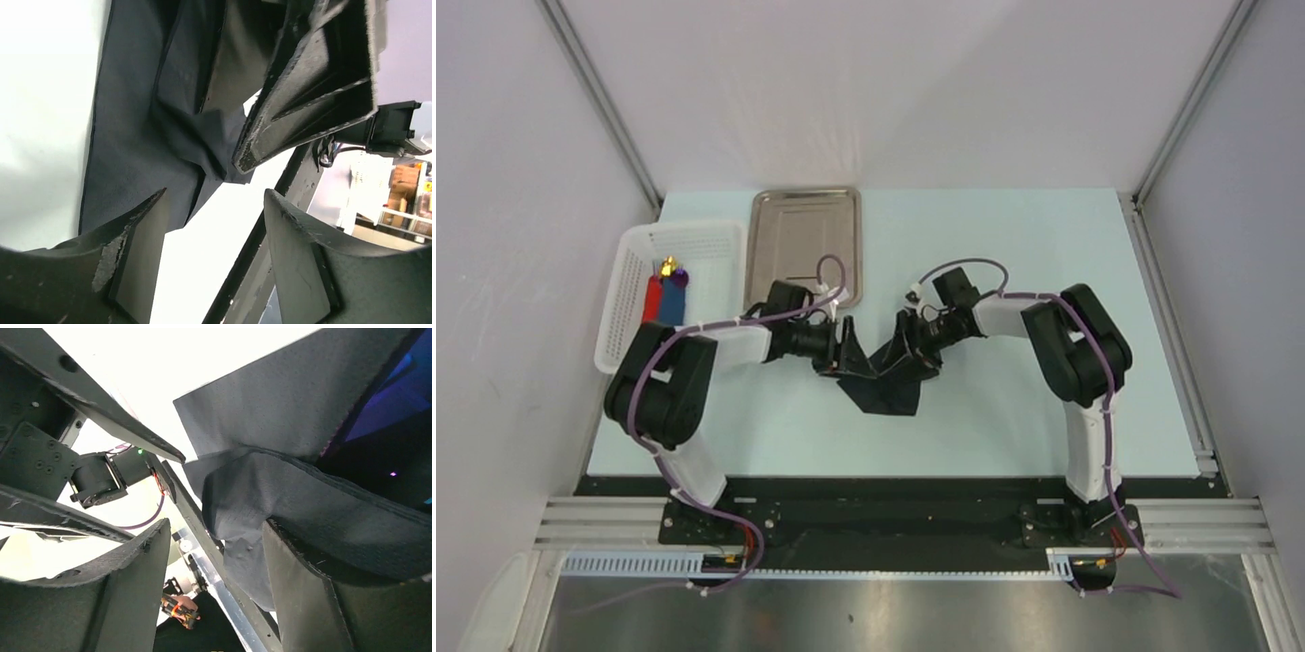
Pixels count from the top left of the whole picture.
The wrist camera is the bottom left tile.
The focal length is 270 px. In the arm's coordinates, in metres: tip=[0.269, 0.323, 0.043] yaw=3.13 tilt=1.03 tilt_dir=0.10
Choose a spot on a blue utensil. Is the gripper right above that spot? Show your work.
Blue utensil: at (388, 402)
Going straight down, the gripper lands at: (238, 510)
Error right in the picture ≈ 0.035 m
Error up in the picture ≈ 0.092 m
Picture right, in the arm's axes = (cos(yaw), sin(yaw)) = (cos(3.13), sin(3.13)) = (-1.000, 0.012)
Picture up, in the arm's axes = (-sin(yaw), cos(yaw)) = (-0.012, -1.000)
Move = error right × picture right + error up × picture up = 0.035 × (-1.000, 0.012) + 0.092 × (-0.012, -1.000) = (-0.036, -0.092) m
New position = tip + move = (0.269, 0.323) + (-0.036, -0.092) = (0.233, 0.231) m
Length of the move = √((-0.036)² + (-0.092)²) = 0.099 m
Lined up (within 0.02 m)? 0.099 ≥ 0.02, so no
